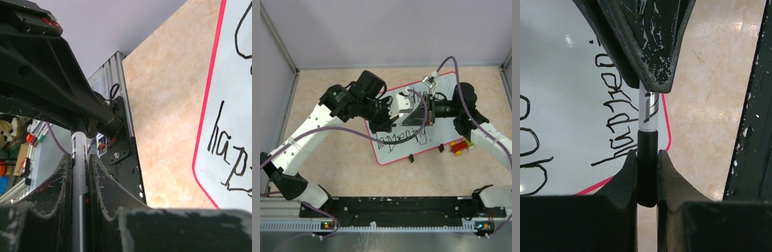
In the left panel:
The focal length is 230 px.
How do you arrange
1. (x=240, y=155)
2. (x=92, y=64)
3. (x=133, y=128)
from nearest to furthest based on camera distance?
(x=240, y=155) → (x=133, y=128) → (x=92, y=64)

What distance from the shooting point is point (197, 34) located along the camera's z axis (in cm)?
56.2

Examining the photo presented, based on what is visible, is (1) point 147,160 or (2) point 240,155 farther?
(1) point 147,160

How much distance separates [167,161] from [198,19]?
0.348 m

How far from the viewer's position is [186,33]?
1.934ft

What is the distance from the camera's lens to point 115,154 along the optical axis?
58.2cm

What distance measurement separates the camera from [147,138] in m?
0.537

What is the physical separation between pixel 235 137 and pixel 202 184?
11.9cm

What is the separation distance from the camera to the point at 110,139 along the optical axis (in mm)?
621

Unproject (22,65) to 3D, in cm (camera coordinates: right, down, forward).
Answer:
(-6.1, -3.6, 12.9)

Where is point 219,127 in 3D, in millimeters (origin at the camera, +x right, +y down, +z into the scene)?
(109, 2, 297)

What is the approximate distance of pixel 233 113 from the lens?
0.878ft

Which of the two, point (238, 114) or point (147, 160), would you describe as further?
point (147, 160)

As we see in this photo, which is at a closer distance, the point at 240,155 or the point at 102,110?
the point at 102,110

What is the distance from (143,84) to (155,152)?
206mm

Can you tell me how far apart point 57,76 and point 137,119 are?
0.429 metres

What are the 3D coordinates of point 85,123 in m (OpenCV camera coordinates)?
(-0.031, -0.002, 0.174)

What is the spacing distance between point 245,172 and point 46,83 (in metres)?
0.233

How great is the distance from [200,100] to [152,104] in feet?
0.405

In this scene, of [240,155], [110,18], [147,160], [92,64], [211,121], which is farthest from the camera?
[92,64]

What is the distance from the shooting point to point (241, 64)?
24.2 centimetres

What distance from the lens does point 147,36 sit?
2.532 feet

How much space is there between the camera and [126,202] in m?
0.079
